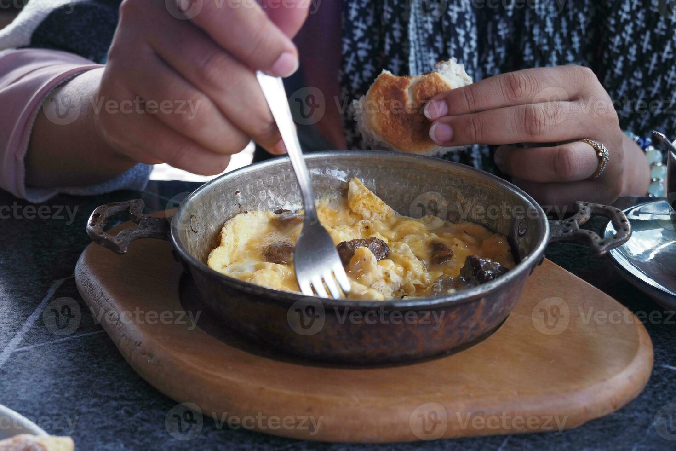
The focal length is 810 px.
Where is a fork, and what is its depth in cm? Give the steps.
Pixel: (313, 233)
Endpoints: (268, 75), (327, 296)
Size in pixels = sqrt((327 - 268)^2 + (296 - 75)^2) = 229 px
Actual size ≈ 10.0 cm
Distance = focal length * actual size / size in pixels = 810 * 10.0 / 229 = 35.4 cm
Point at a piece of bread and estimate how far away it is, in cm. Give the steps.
Pixel: (405, 109)
Endpoints: (363, 139), (464, 66)
Size in pixels = sqrt((464 - 363)^2 + (139 - 66)^2) = 125 px
Actual size ≈ 6.8 cm
Distance = focal length * actual size / size in pixels = 810 * 6.8 / 125 = 44.1 cm
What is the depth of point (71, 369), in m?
0.337
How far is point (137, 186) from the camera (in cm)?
49.6
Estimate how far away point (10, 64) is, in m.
0.511
